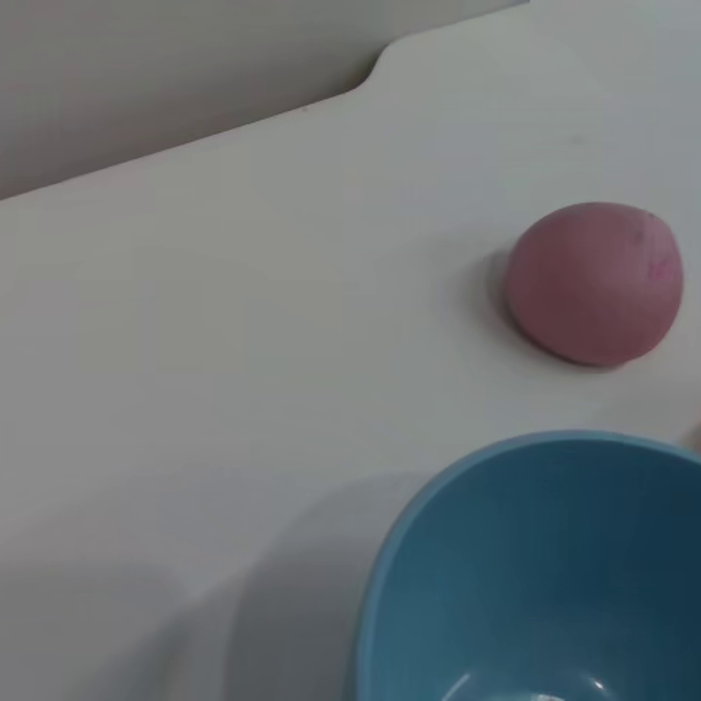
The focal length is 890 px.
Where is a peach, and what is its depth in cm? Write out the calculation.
Pixel: (593, 282)
Edges: (577, 364), (609, 203)
Size in the image = sqrt((609 - 577)^2 + (364 - 203)^2) = 164 px
Real size ≈ 6.2 cm
Depth = focal length * real size / size in the image = 890 * 6.2 / 164 = 33.6 cm
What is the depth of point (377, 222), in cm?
37.7
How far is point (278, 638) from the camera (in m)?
0.256
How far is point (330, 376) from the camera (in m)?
0.321
